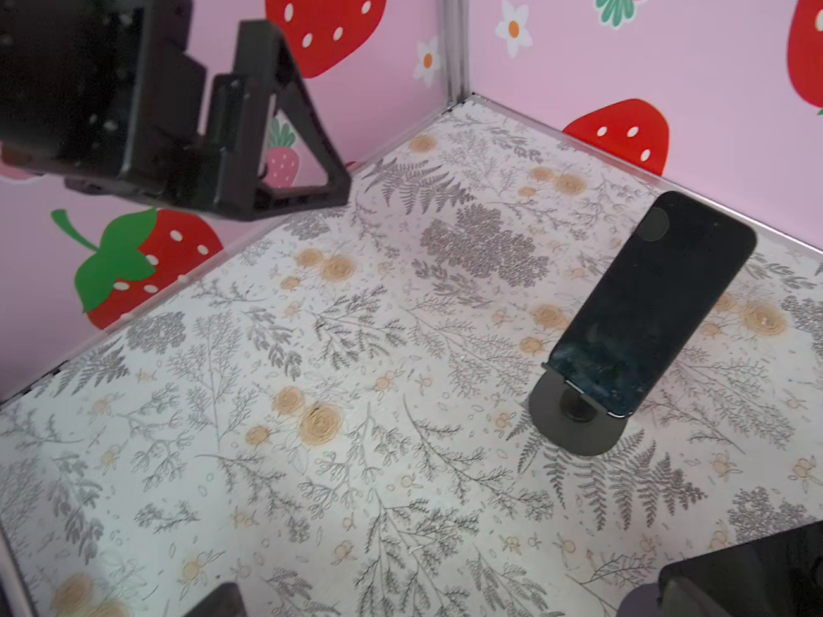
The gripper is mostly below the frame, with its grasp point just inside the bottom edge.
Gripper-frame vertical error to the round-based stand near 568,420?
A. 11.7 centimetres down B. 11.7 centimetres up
A
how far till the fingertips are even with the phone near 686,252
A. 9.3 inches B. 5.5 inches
A
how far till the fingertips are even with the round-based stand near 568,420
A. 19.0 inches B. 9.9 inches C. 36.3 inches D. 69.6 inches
B
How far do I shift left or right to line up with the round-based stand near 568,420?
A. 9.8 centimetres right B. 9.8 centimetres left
A
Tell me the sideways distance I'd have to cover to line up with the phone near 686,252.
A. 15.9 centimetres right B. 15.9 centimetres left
A
